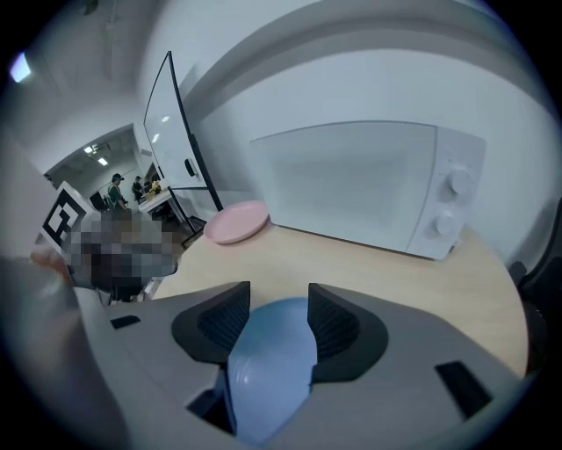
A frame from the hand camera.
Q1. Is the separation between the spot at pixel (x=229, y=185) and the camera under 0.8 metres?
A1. No

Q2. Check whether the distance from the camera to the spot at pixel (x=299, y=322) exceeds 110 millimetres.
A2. Yes

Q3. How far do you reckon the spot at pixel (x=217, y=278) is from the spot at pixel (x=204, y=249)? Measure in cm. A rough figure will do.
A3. The distance is about 15 centimetres.

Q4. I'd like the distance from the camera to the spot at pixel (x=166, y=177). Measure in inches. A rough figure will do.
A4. The spot at pixel (x=166, y=177) sits about 51 inches away.

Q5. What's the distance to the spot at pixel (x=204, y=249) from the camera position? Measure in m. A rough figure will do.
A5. Roughly 0.40 metres from the viewpoint.

